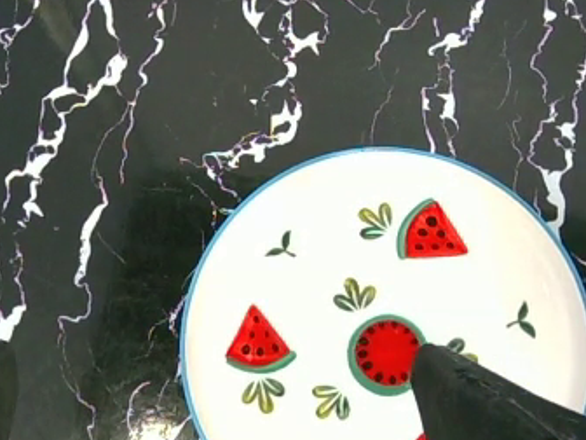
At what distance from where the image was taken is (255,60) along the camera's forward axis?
0.403m

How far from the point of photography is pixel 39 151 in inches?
15.31

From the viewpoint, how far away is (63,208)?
0.380 metres

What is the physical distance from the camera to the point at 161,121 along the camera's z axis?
39.3cm

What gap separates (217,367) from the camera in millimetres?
347

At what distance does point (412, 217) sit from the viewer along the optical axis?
370 millimetres

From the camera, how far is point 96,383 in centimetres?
35.5

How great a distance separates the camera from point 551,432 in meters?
0.096

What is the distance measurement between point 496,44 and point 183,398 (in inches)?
10.40

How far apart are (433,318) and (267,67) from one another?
0.558 feet

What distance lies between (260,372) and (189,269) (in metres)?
0.069

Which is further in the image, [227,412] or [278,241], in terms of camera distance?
[278,241]

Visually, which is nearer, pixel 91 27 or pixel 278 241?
pixel 278 241

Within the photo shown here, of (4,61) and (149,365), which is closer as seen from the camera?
(149,365)

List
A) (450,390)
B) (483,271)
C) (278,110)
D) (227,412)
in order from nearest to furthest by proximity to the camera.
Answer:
1. (450,390)
2. (227,412)
3. (483,271)
4. (278,110)

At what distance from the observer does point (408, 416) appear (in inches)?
13.60

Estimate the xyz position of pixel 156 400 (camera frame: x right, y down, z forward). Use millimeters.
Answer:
(-73, 97, 354)

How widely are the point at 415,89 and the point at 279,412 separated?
19.5cm

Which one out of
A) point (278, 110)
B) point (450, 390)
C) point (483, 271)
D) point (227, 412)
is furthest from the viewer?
point (278, 110)

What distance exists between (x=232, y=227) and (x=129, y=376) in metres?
0.098

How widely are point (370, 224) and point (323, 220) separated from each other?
25mm

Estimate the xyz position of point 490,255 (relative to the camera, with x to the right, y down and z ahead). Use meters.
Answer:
(0.102, 0.019, 0.363)

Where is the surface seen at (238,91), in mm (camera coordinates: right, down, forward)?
(-32, -73, 398)
